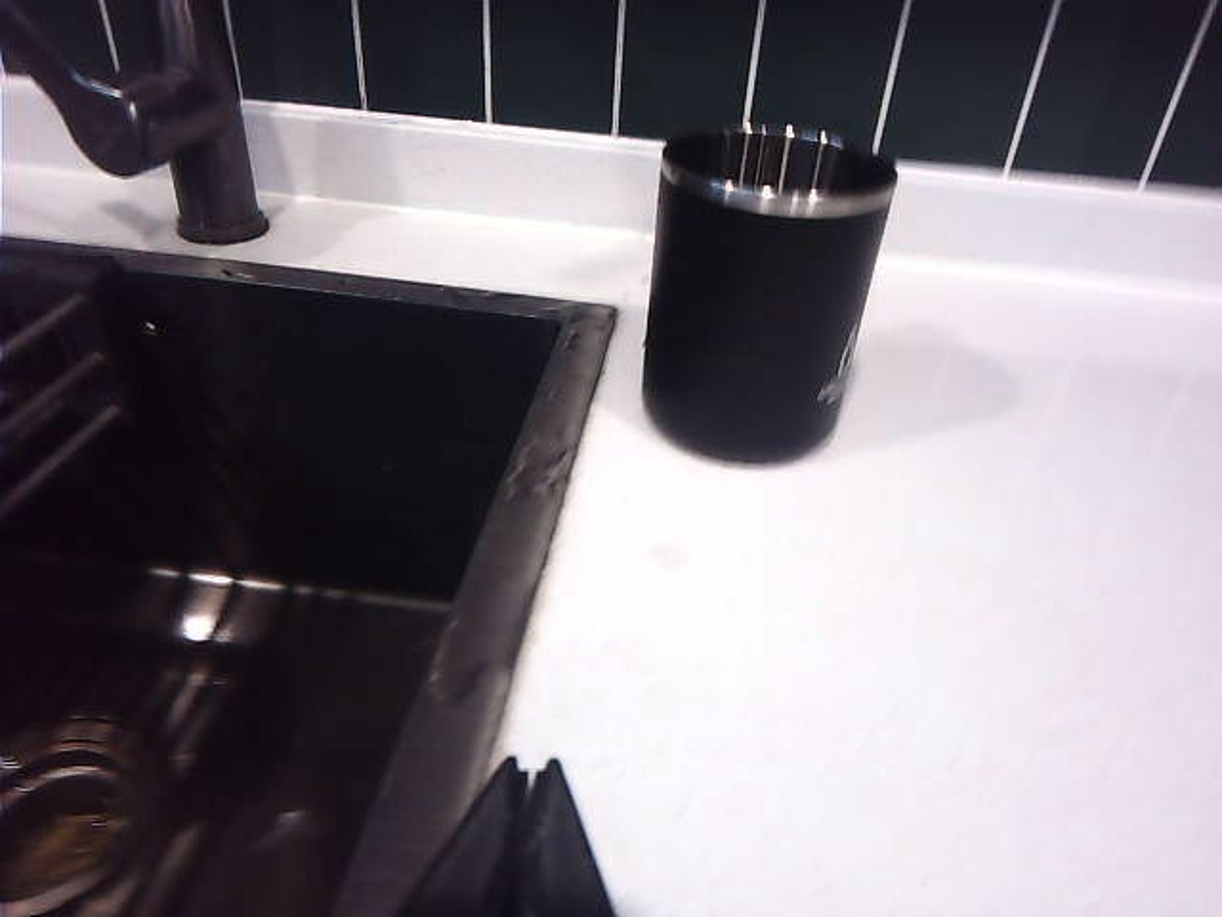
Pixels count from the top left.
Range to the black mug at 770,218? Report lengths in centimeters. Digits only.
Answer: 28.4
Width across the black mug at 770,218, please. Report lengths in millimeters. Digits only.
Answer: 78
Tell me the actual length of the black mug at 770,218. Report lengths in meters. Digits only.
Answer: 0.130
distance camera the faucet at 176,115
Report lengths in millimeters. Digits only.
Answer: 431
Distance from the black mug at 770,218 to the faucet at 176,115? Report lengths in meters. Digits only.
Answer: 0.320
